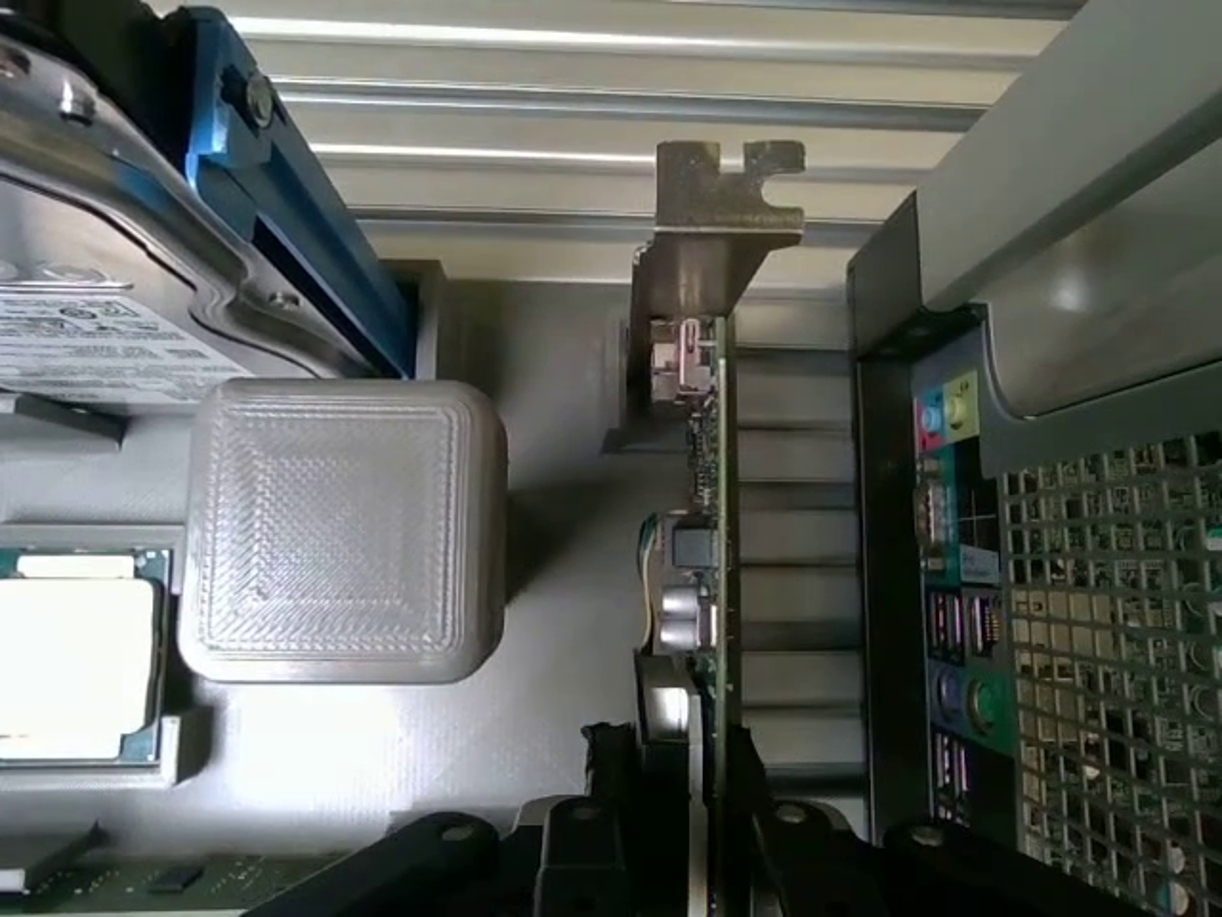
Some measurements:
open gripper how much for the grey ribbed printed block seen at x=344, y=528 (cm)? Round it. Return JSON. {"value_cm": 3}
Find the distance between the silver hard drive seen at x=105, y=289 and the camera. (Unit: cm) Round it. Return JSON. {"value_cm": 11}
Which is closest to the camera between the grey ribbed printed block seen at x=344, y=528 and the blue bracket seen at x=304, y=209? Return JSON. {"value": "grey ribbed printed block"}
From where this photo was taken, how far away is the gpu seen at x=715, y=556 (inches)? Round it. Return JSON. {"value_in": 5}
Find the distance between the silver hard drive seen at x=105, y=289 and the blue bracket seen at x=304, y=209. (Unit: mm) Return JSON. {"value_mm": 31}
